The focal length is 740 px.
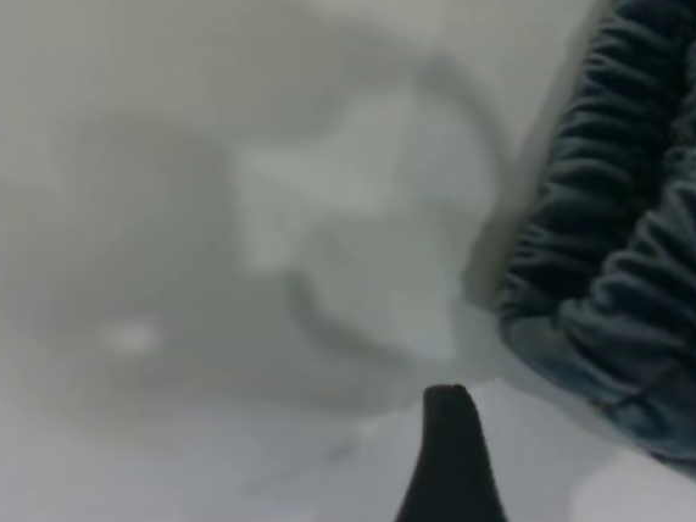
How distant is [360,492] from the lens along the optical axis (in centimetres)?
13.4

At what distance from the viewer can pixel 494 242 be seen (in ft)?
0.488

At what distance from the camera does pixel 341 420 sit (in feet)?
0.432

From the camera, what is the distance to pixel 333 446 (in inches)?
5.16

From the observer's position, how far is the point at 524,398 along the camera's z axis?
0.148m

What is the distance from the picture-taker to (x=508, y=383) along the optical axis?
5.82 inches

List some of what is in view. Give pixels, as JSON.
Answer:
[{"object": "waistband", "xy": [632, 237]}]

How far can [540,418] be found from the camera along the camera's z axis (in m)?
0.150

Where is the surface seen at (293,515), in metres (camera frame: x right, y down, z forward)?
(-0.009, 0.043, 0.125)

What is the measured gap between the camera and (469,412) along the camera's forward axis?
0.114m

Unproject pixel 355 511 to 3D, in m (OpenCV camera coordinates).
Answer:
(0.001, 0.044, 0.130)
